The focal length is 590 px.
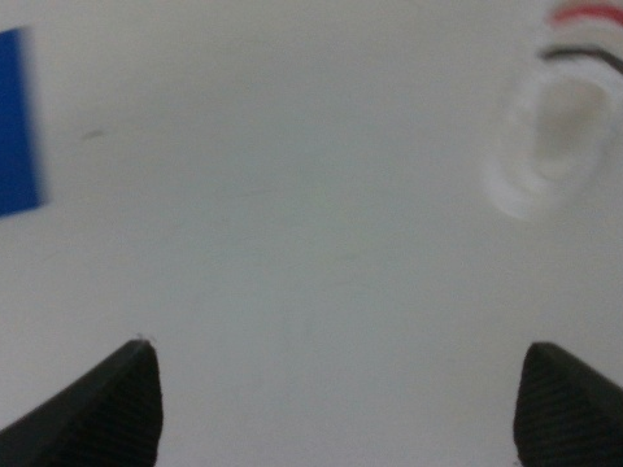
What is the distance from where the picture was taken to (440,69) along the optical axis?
0.946 feet

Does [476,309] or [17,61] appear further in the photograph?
[17,61]

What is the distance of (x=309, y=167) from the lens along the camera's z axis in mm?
297

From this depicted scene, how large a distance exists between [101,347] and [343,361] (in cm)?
12.9

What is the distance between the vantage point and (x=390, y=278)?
28.4cm

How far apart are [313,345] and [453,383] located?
68 mm

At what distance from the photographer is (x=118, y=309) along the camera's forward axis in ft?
1.015

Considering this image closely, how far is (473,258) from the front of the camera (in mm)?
277

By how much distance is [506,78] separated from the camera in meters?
0.281

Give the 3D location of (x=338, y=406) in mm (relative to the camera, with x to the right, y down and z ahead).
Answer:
(13, 84, 283)

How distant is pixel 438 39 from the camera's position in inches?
11.42

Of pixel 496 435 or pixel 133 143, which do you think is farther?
pixel 133 143

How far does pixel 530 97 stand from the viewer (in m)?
0.264

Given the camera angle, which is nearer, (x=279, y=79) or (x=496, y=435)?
(x=496, y=435)

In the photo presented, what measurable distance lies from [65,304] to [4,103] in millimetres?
123

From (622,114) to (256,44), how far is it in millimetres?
179

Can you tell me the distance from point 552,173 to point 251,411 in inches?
7.19

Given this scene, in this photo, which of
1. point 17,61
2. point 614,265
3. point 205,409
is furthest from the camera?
point 17,61

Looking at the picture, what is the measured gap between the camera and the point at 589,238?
26.9cm

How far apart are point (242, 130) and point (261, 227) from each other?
5.2 centimetres

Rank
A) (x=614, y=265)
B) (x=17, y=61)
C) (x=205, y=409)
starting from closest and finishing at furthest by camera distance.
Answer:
(x=614, y=265) < (x=205, y=409) < (x=17, y=61)

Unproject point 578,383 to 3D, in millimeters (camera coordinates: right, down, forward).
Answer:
(44, 25, 99)

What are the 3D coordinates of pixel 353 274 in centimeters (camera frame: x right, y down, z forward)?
(2.1, 2.0, 28.7)
